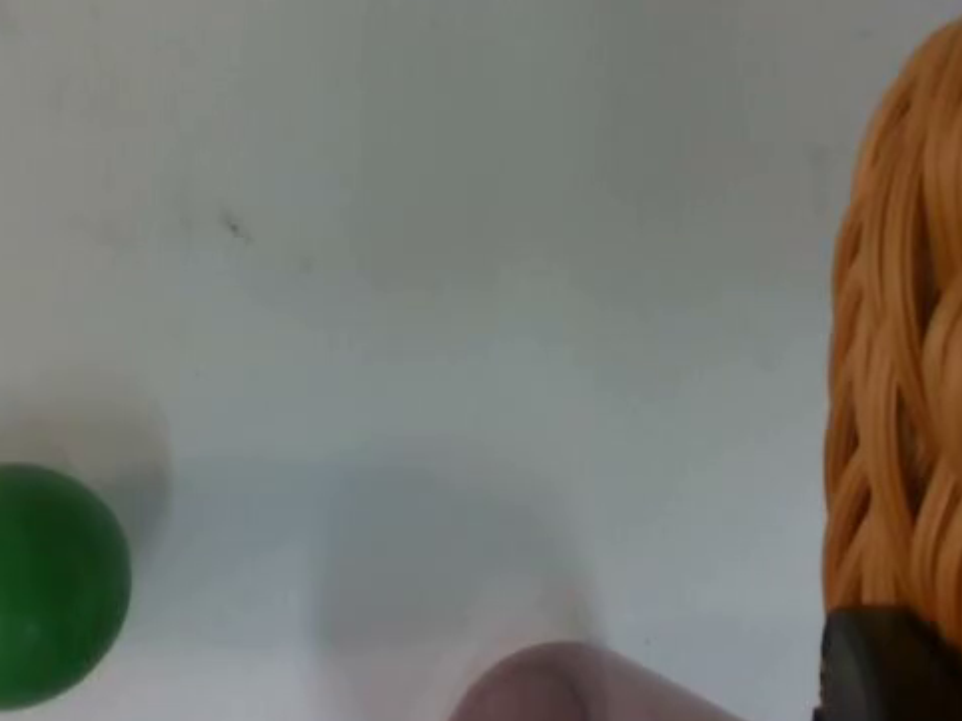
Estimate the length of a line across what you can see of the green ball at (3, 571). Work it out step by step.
Actual size ~ 4.2 cm
Edges: (3, 464), (3, 710)
Apparent size = 710 - 464 = 246 px
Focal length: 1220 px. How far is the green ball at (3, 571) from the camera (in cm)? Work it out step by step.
Depth = focal length * actual size / apparent size = 1220 * 4.2 / 246 = 20.8 cm
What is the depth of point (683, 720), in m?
0.28
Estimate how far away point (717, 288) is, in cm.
32.0
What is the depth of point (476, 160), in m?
0.28
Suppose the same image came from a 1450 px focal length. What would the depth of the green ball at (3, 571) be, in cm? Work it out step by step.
Depth = focal length * actual size / apparent size = 1450 * 4.2 / 246 = 24.8 cm
